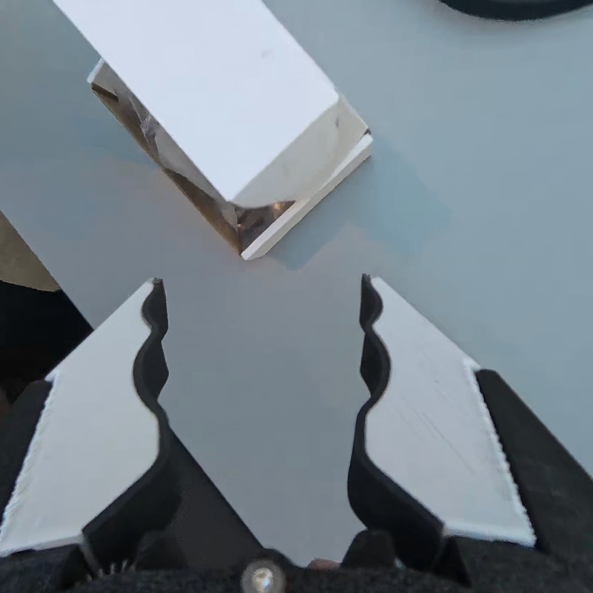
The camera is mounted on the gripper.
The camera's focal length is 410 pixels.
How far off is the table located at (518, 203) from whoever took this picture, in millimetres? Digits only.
283
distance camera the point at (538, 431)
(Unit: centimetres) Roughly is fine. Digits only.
8
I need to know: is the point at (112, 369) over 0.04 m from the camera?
Yes
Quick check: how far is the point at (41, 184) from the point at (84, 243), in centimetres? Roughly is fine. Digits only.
6
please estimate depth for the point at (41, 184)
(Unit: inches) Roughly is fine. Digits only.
13
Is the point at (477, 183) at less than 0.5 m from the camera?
Yes
